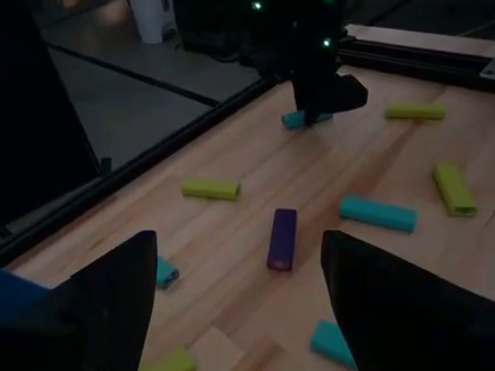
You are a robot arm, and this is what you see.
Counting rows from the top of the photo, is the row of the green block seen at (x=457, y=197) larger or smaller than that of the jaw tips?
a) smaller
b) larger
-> a
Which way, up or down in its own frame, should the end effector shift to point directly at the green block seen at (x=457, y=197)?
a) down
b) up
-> a
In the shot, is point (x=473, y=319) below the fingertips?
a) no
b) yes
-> b
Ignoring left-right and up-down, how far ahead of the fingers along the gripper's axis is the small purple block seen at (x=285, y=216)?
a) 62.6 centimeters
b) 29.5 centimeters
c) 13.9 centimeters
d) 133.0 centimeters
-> b
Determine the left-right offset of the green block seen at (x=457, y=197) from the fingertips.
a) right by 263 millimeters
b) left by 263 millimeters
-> a
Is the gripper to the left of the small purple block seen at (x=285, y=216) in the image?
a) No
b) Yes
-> b
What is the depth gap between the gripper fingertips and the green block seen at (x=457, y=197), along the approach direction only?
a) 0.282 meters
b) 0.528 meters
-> a
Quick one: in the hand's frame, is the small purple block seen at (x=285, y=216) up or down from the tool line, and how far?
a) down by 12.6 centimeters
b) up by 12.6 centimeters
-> a
